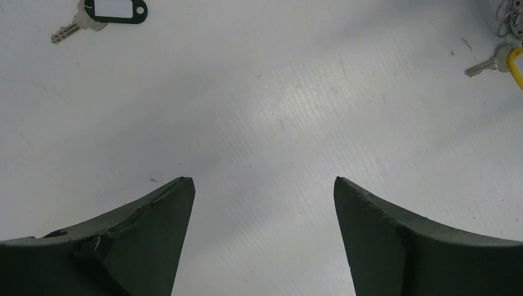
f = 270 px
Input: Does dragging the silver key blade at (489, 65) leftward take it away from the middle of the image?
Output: No
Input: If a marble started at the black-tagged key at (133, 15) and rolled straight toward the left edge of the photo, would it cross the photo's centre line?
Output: No
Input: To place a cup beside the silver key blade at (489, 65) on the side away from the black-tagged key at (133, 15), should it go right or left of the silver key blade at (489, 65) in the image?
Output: Right
